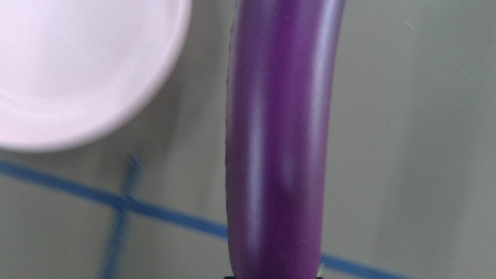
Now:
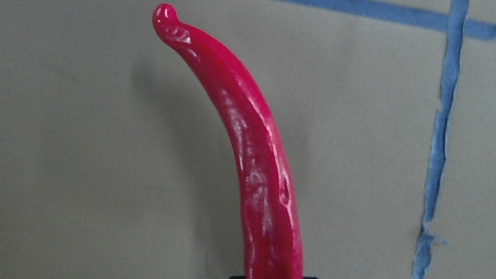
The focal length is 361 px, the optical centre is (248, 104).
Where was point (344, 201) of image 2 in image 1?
out of view
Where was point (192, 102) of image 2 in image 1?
out of view
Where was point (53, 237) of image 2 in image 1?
out of view
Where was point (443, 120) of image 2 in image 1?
out of view
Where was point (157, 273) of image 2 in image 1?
out of view
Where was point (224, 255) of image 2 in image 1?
out of view
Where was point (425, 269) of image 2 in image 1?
out of view
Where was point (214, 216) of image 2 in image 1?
out of view
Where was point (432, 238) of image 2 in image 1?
out of view
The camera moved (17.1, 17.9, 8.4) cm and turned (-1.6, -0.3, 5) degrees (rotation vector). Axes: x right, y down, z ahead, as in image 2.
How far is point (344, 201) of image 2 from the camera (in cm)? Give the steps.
In image 1: out of view, so can't triangulate
Depth: about 18.9 cm
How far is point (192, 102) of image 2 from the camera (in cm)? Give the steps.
In image 1: out of view, so can't triangulate
Depth: about 19.3 cm
